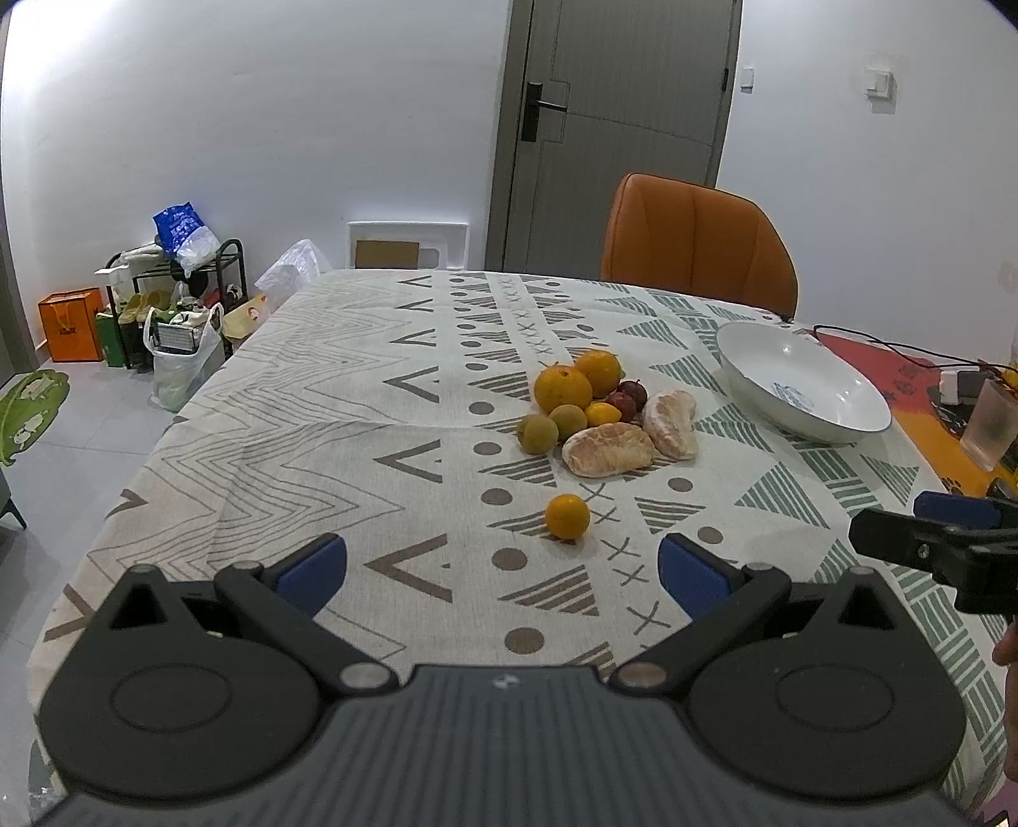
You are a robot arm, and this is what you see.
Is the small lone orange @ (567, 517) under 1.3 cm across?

no

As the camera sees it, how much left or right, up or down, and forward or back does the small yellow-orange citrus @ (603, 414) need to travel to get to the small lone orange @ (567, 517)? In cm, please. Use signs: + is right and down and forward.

[-3.7, 5.7, -8.3]

